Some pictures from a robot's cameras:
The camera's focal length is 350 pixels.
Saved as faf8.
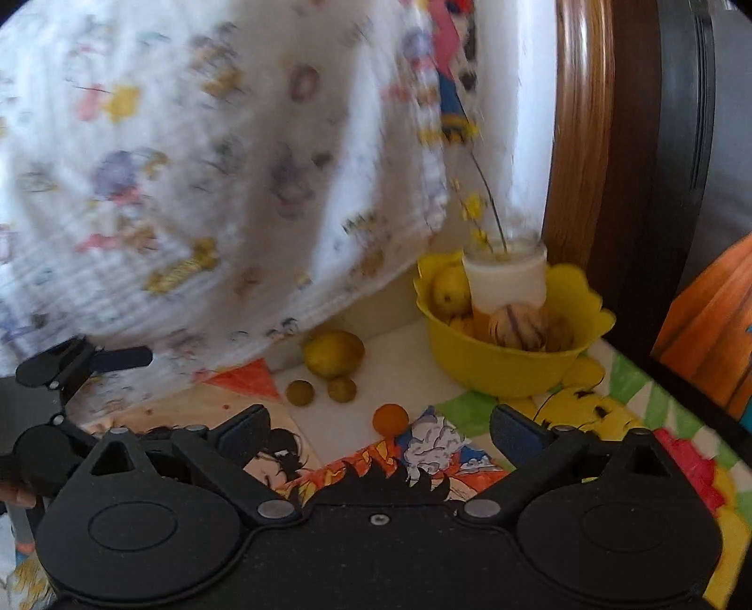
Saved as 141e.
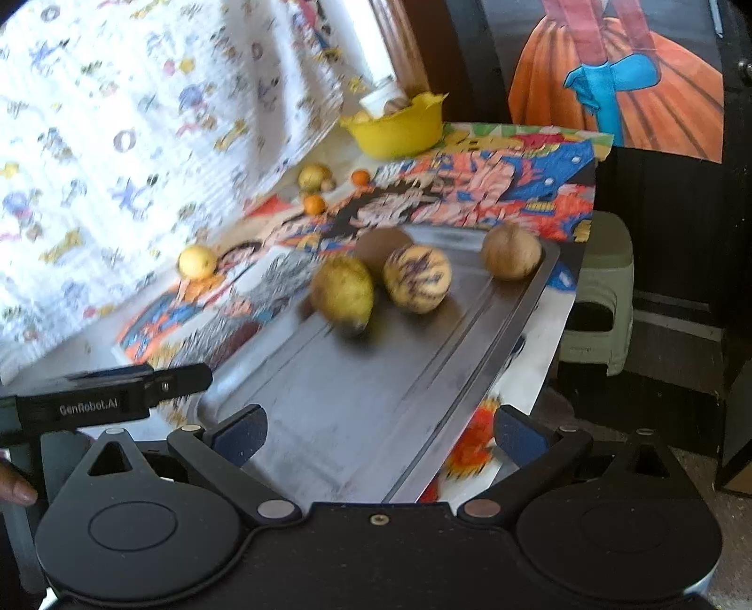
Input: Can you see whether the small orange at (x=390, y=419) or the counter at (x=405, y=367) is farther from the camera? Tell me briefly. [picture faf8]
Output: I'd go with the counter.
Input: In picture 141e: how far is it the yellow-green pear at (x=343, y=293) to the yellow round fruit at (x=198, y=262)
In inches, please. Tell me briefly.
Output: Around 11.7 in.
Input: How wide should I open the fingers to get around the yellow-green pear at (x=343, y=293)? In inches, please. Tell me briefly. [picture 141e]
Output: 2.2 in, roughly.
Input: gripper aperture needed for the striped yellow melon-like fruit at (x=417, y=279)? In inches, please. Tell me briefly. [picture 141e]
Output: My estimate is 2.1 in.
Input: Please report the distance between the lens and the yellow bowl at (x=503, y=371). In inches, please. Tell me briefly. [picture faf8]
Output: About 11.9 in.
